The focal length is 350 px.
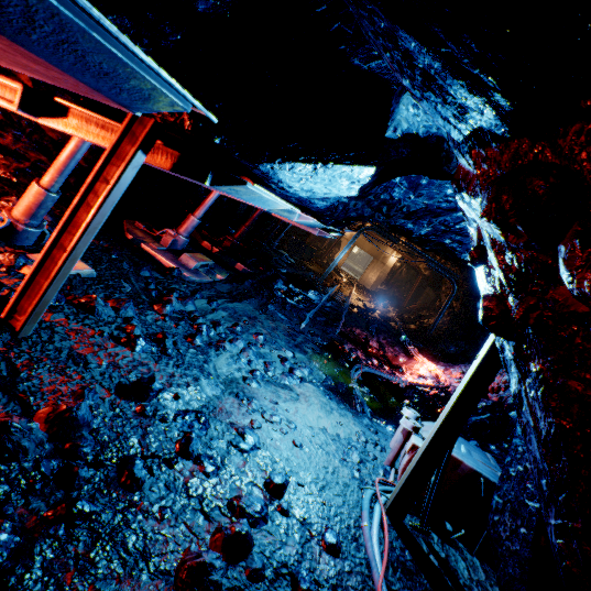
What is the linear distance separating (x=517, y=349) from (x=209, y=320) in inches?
187

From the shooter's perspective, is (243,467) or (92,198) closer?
(92,198)

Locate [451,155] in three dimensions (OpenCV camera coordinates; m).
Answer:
(2.80, -2.51, 6.04)

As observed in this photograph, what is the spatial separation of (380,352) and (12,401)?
943cm

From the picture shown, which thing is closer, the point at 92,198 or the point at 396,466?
the point at 92,198

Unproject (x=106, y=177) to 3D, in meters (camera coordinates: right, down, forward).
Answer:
(-1.38, -0.87, 2.62)

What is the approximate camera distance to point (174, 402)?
3468mm

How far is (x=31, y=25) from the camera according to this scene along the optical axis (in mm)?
1082

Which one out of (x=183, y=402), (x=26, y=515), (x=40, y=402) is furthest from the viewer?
(x=183, y=402)

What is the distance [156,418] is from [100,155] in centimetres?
607

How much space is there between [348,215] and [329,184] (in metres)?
4.89

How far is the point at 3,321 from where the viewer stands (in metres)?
2.94

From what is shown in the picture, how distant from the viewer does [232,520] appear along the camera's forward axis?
108 inches

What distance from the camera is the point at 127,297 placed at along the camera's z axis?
178 inches

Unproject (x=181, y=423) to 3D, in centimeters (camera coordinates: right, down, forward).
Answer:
(-102, 114, 329)

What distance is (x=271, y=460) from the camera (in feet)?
11.6

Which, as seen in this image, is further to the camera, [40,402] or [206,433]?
[206,433]

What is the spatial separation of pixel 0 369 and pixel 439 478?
4.02 meters

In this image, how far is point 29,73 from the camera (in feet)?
6.01

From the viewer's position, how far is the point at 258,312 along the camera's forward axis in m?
7.44

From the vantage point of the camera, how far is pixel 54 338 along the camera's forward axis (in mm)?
3175

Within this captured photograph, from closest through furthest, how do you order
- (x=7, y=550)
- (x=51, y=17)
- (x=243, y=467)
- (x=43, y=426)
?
(x=51, y=17) → (x=7, y=550) → (x=43, y=426) → (x=243, y=467)

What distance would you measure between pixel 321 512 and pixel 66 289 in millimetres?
3387
